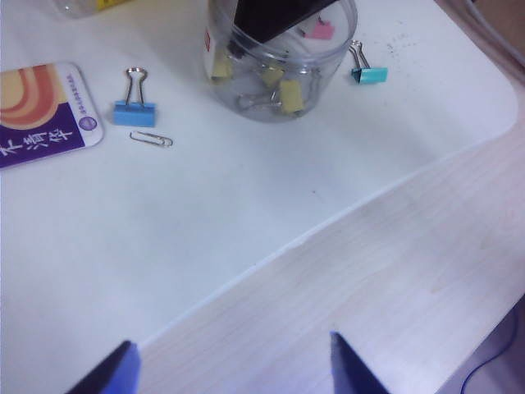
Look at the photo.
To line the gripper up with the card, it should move 13.8 centimetres left and 1.2 centimetres up.
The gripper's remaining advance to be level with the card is 17.0 centimetres.
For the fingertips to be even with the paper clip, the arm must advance 17.6 centimetres.
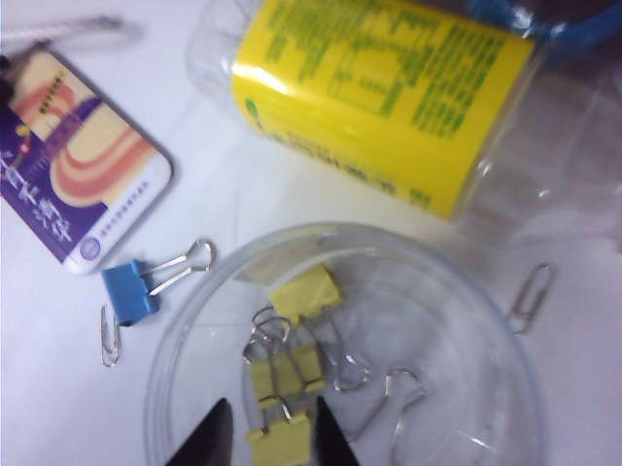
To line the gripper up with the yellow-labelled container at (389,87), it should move 2.9 centimetres right and 5.0 centimetres up.
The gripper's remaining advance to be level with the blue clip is 8.6 centimetres.
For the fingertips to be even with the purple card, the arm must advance 12.8 centimetres.
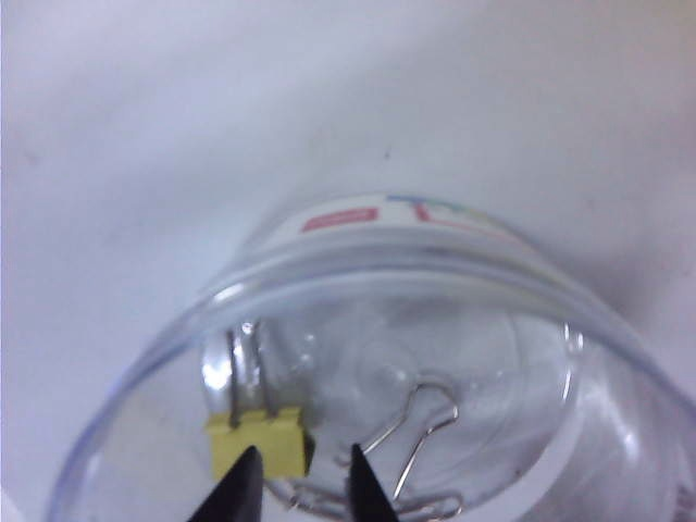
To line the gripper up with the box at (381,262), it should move 1.5 centimetres right and 1.9 centimetres up.
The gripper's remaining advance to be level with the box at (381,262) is 3.9 centimetres.
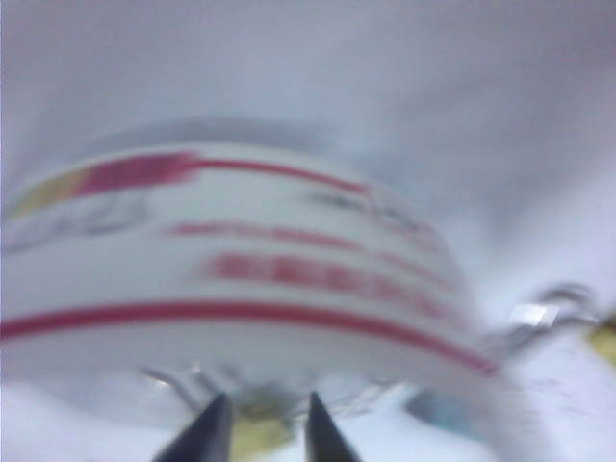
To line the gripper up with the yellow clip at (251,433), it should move 0.8 centimetres left and 2.9 centimetres down.
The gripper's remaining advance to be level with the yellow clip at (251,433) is 1.1 centimetres.
